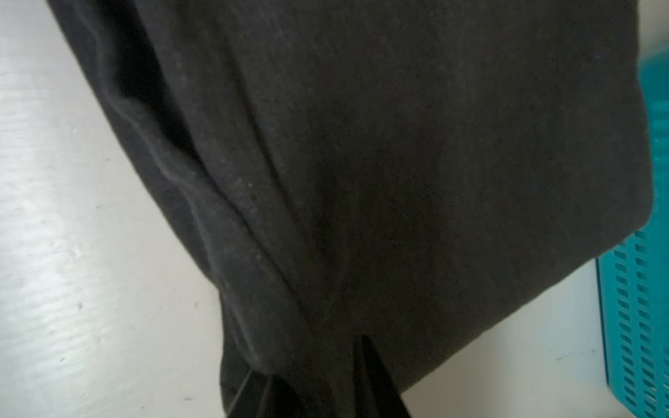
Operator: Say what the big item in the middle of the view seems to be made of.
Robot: It seems to be made of soft woven or knitted fabric.
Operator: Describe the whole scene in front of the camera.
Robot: A large dark grey piece of cloth fills most of the view, with folds along its left side and the dark gripper tips at the bottom edge. It lies over a shiny white surface. Part of a teal, perforated container or basket shows at the right.
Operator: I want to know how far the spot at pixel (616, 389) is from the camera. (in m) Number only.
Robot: 0.286
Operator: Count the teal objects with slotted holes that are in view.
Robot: Just one
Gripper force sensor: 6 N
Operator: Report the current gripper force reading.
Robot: The gripper force reading is 6 N.
